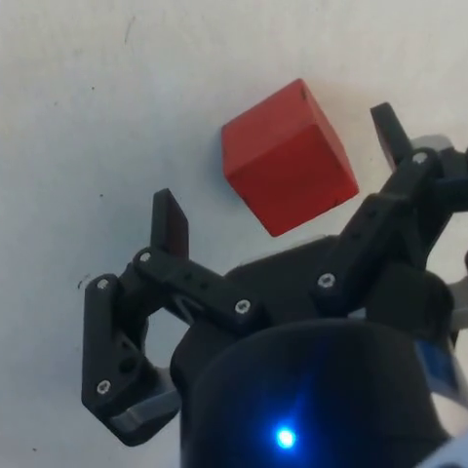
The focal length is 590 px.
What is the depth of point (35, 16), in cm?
28.9
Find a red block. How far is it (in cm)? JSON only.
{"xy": [286, 163], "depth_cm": 27.6}
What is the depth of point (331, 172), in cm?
27.8
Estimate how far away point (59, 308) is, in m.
0.42
